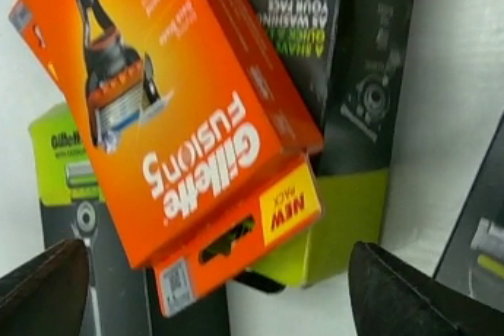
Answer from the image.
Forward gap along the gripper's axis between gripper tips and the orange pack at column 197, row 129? The axial distance from the jaws to the orange pack at column 197, row 129 is 3 inches.
